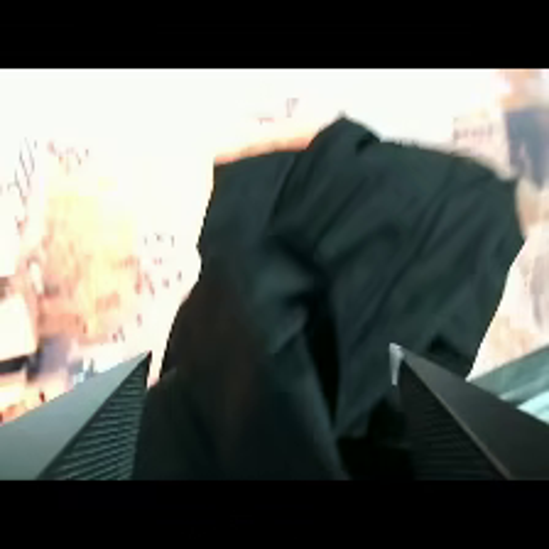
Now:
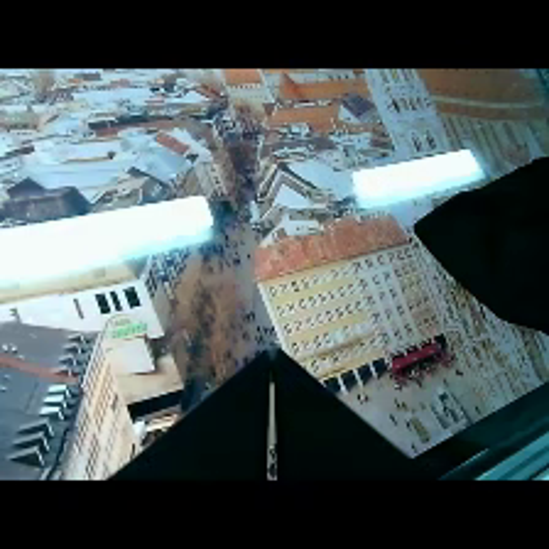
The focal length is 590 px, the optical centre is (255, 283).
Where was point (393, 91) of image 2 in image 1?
out of view
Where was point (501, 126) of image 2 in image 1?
out of view
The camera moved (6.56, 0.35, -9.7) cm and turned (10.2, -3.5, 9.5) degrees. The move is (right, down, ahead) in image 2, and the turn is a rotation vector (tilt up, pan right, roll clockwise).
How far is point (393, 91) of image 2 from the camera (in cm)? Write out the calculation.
In image 1: out of view, so can't triangulate
Estimated depth ≈ 86.2 cm
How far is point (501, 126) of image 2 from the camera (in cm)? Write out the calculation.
In image 1: out of view, so can't triangulate
Estimated depth ≈ 96.4 cm
